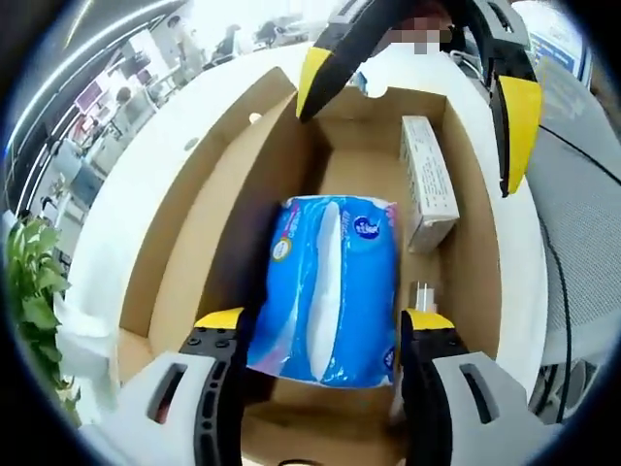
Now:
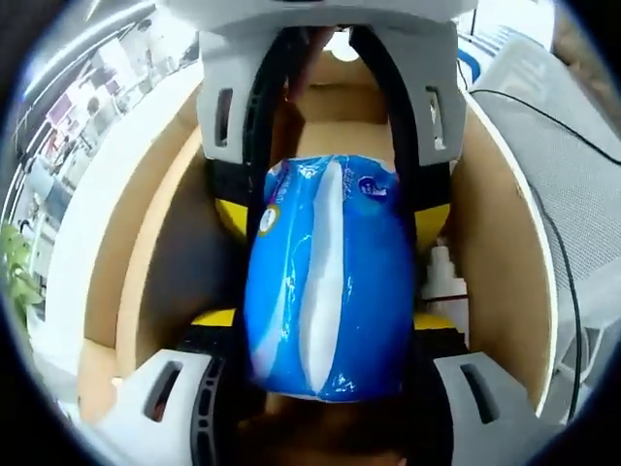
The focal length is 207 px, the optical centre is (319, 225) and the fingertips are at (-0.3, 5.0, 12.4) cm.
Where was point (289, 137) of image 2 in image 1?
[317, 165]
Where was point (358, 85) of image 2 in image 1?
[384, 120]
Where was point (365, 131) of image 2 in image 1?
[383, 161]
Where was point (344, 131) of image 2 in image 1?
[368, 162]
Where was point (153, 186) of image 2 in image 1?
[189, 201]
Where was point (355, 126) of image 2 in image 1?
[376, 156]
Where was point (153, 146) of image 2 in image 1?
[188, 162]
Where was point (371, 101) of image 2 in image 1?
[393, 133]
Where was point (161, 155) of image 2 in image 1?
[196, 172]
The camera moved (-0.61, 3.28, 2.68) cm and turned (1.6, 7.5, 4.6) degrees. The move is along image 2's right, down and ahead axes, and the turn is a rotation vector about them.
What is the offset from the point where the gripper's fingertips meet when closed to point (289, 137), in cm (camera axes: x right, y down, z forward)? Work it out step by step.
In image 1: (317, 165)
Lens distortion: too large to triangulate
Estimated depth ≈ 19.6 cm
Right of the camera ≈ -3.0 cm
Down from the camera ≈ -9.0 cm
From the fingertips = (right, down, depth) - fingertips = (-3.0, -9.0, 19.6) - (-0.3, 5.0, 12.4) = (-2.7, -14.0, 7.2) cm
Would closing now pinch that exact spot? no
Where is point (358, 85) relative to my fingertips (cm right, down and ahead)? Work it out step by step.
In image 1: (384, 120)
Lens distortion: too large to triangulate
Estimated depth ≈ 17.1 cm
Right of the camera ≈ 4.0 cm
Down from the camera ≈ -14.1 cm
From the fingertips = (right, down, depth) - fingertips = (4.0, -14.1, 17.1) - (-0.3, 5.0, 12.4) = (4.3, -19.1, 4.7) cm
Would closing now pinch that exact spot? no
